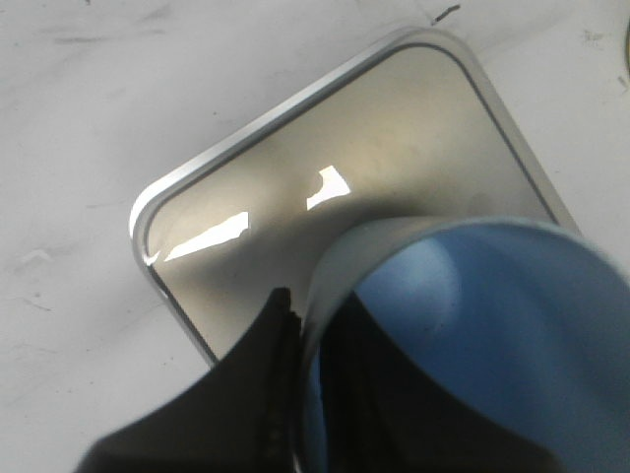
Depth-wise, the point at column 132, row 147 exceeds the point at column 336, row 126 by 1.2 inches.
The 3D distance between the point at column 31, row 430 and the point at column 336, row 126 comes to 7.1 inches.
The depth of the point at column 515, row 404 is 6.0 inches.
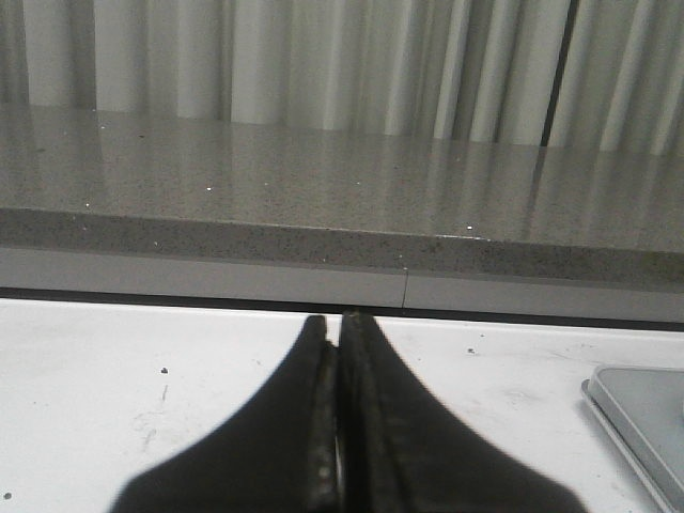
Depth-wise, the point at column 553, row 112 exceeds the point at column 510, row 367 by 23.2 inches.
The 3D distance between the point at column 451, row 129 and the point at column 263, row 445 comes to 39.0 inches.
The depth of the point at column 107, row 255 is 20.7 inches.
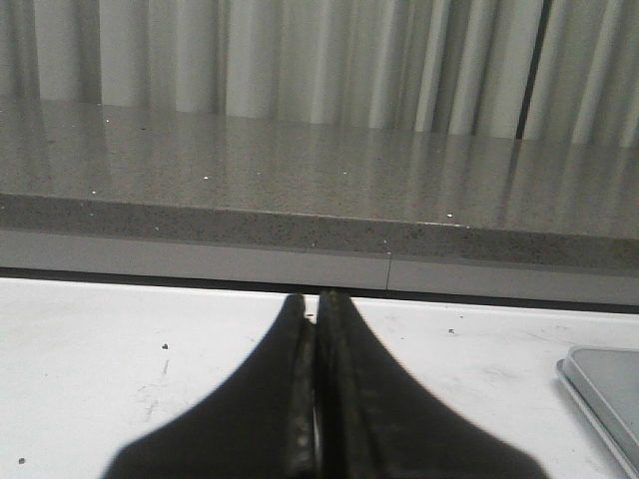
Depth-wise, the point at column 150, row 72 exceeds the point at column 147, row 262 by 19.7 inches.
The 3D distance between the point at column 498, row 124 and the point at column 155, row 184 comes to 33.3 inches.
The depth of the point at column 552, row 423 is 15.3 inches.
